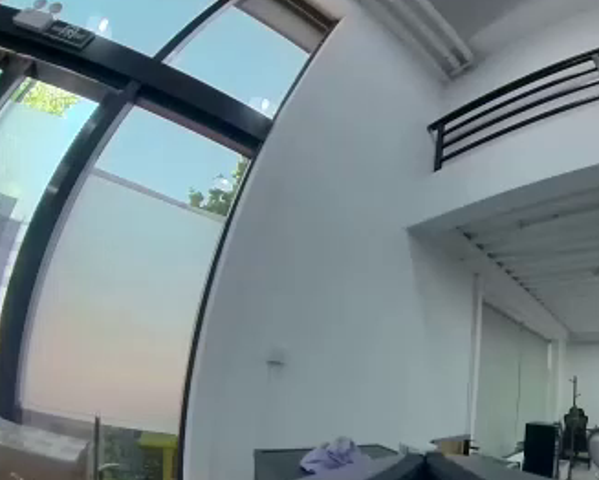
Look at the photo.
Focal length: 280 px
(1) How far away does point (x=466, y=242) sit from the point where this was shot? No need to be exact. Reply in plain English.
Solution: The range from the camera to point (x=466, y=242) is 241 centimetres.
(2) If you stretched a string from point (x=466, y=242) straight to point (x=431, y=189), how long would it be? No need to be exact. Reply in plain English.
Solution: The real-world distance between point (x=466, y=242) and point (x=431, y=189) is approximately 82 centimetres.
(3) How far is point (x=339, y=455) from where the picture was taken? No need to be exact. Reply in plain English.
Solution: The depth of point (x=339, y=455) is 70 centimetres.
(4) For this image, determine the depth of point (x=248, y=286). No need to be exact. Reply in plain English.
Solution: From where the picture was taken, point (x=248, y=286) is about 144 centimetres away.
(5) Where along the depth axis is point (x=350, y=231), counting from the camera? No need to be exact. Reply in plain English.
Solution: The range from the camera to point (x=350, y=231) is 184 centimetres.
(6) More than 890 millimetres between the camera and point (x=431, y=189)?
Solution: yes
